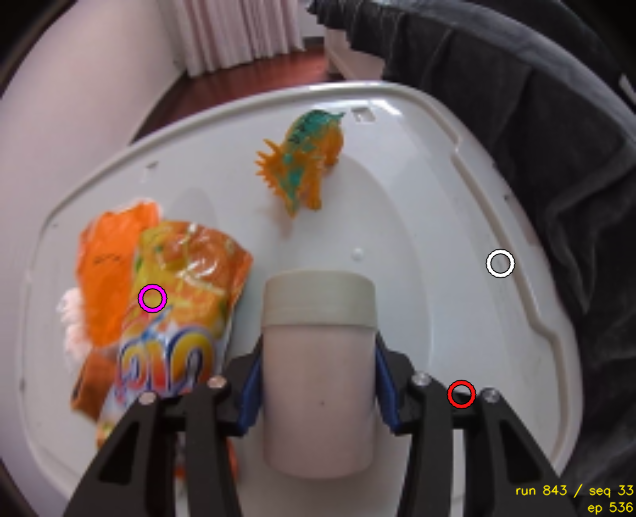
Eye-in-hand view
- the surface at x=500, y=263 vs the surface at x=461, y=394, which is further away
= surface at x=500, y=263
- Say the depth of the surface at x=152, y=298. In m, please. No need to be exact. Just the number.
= 0.10
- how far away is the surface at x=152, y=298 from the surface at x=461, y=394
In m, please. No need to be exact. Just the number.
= 0.14
